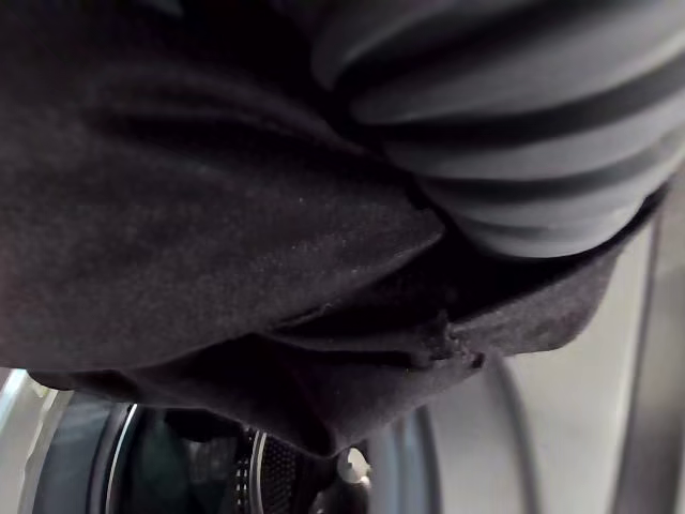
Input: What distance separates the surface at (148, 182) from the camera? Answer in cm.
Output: Around 5.5 centimetres.
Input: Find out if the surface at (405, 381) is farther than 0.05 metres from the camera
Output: Yes.
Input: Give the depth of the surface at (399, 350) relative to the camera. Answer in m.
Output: 0.083 metres from the camera.
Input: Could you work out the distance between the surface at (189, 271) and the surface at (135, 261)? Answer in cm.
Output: Approximately 0.9 centimetres.
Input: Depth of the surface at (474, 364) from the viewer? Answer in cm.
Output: Approximately 9.7 centimetres.
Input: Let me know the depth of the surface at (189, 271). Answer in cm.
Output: Approximately 6.4 centimetres.
